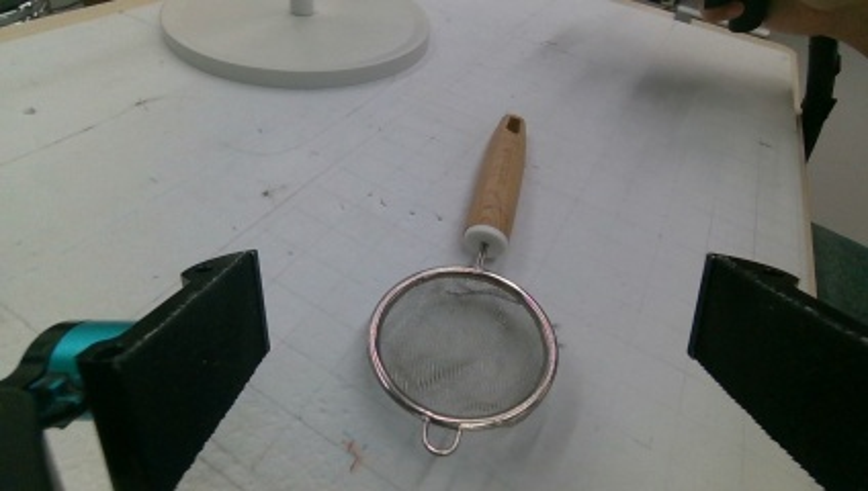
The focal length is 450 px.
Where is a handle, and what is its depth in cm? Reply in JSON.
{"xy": [486, 232], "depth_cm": 20.0}
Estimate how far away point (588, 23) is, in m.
0.47
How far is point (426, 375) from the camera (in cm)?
16.8
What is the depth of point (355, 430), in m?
0.15
